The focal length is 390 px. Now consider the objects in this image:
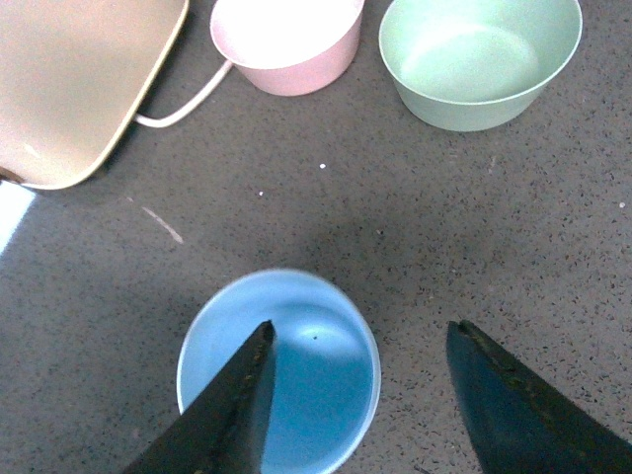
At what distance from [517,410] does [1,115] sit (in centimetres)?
32.0

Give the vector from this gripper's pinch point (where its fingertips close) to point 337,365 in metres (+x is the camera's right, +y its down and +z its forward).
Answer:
(0.002, 0.039, 0.093)

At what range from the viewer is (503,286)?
0.227 meters

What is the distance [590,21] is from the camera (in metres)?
0.273

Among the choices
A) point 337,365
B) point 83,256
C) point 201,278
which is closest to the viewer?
point 337,365

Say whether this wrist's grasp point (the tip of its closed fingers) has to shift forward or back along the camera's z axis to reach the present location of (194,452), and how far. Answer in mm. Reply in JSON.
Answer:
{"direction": "back", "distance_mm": 42}

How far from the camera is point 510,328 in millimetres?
219

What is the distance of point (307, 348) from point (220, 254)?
0.108 m

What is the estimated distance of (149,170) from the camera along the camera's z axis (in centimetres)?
31.6

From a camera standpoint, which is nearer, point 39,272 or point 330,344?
point 330,344

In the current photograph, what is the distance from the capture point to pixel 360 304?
0.242 meters

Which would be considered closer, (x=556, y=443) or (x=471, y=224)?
(x=556, y=443)

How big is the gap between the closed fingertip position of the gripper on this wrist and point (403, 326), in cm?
14.2

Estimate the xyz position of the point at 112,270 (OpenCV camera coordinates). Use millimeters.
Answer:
(-153, 21, 293)

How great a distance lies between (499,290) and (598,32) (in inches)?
7.83

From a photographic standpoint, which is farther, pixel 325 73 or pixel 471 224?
pixel 325 73

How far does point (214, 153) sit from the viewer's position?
1.006 ft

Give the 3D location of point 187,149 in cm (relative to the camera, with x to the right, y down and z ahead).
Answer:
(-10.4, -7.4, 31.4)

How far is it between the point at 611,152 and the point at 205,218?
0.885 ft

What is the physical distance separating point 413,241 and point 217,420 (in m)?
0.201

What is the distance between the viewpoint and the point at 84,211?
0.318 m

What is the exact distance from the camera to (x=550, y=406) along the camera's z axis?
2.65 inches

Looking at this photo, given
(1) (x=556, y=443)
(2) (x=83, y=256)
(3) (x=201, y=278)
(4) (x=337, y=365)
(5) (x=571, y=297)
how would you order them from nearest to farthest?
(1) (x=556, y=443)
(4) (x=337, y=365)
(5) (x=571, y=297)
(3) (x=201, y=278)
(2) (x=83, y=256)

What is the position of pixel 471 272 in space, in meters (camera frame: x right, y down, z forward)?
(0.092, 0.018, 0.234)

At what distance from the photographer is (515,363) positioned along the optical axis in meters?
0.079

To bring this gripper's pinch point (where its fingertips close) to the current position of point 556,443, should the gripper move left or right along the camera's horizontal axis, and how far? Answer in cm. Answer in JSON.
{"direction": "right", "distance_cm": 3.1}
